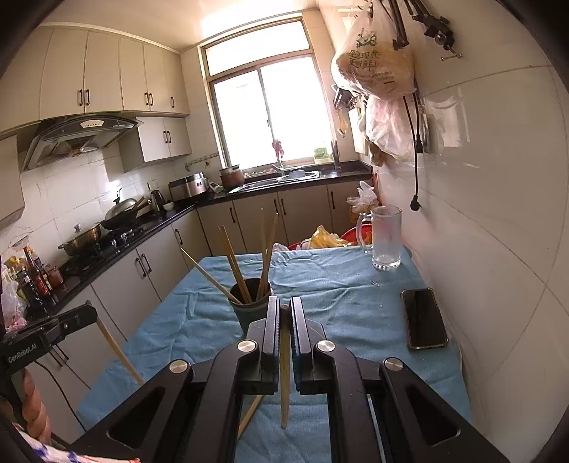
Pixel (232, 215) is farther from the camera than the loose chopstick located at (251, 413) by 1487 millimetres.
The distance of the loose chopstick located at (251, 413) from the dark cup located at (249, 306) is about 181 millimetres.
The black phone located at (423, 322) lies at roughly 329 millimetres from the camera.
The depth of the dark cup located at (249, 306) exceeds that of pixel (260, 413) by 101 millimetres.
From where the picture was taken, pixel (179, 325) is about 471 millimetres away.
